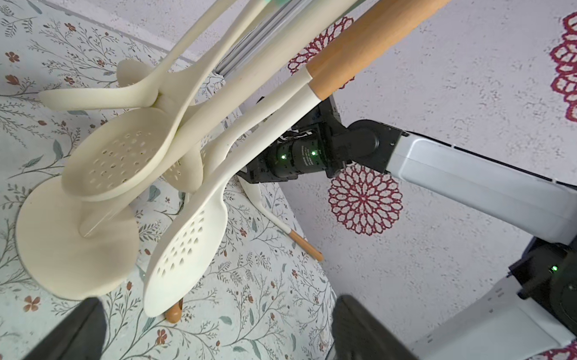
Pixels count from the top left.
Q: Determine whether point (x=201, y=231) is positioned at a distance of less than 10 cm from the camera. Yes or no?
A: no
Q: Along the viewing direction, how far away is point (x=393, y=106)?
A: It's roughly 75.5 cm from the lens.
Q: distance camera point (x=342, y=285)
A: 84.9 cm, roughly.
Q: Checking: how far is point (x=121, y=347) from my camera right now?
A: 8.3 cm from the camera.
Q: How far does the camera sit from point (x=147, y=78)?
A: The depth is 21.7 cm.
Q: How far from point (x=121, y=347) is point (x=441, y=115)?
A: 76.5 cm
